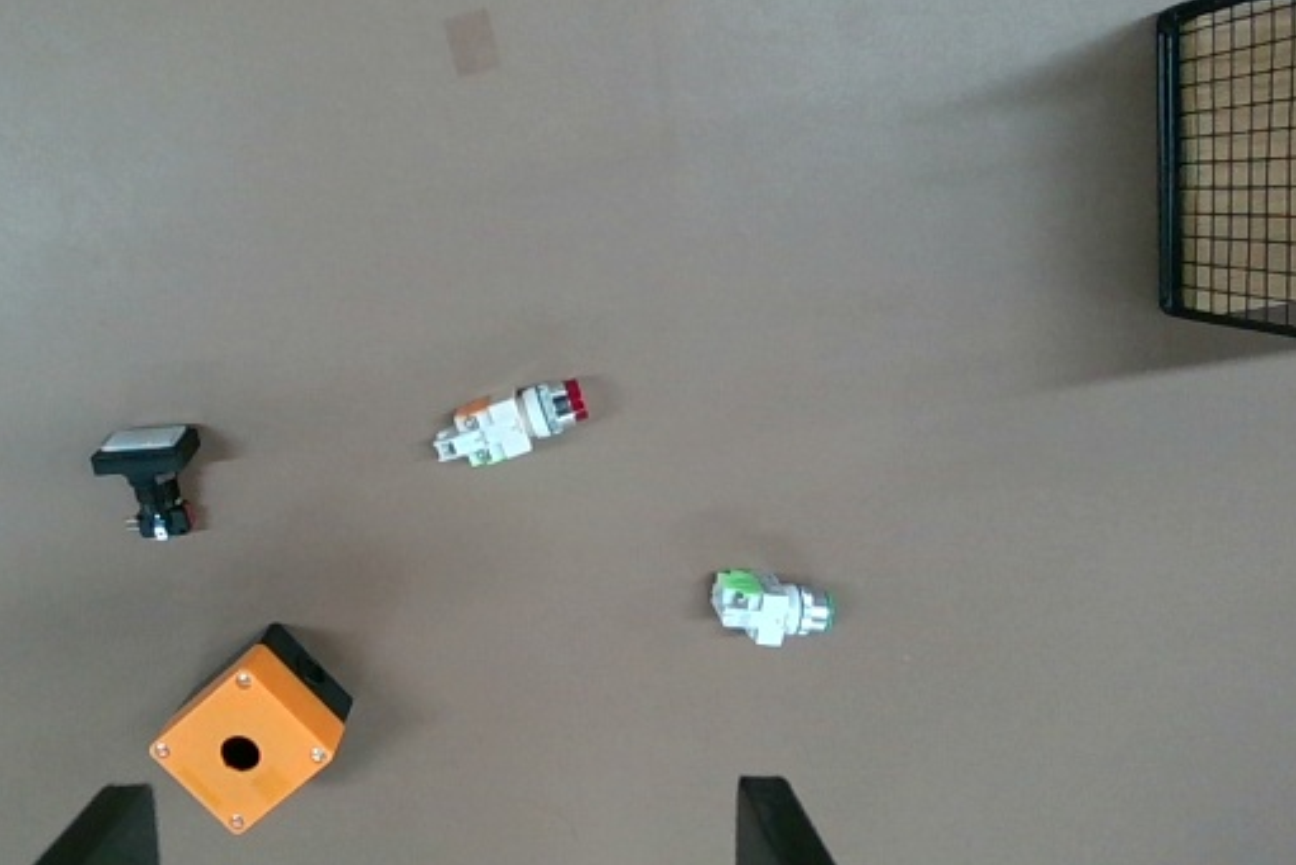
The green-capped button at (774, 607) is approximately 1.5 inches in width.
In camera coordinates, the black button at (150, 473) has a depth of 20.8 inches.
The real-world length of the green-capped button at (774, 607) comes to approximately 2.8 inches.
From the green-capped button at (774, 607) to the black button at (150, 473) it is 13.7 inches.
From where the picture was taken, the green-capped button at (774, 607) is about 21.3 inches away.
